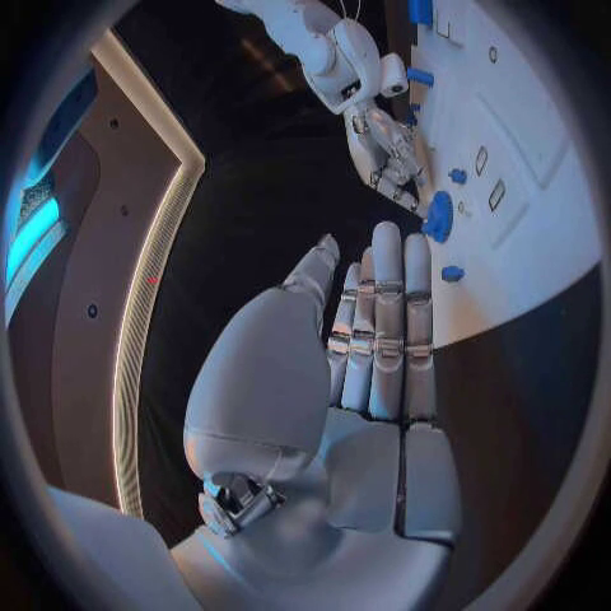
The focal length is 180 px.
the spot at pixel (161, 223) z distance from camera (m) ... 1.144
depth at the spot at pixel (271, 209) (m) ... 1.067
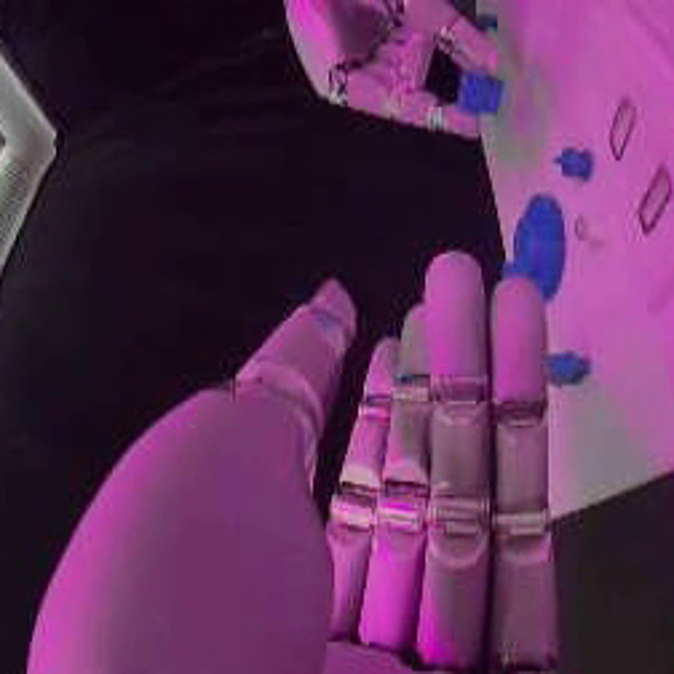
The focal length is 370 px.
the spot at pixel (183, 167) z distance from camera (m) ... 1.248
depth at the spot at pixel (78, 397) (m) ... 0.866
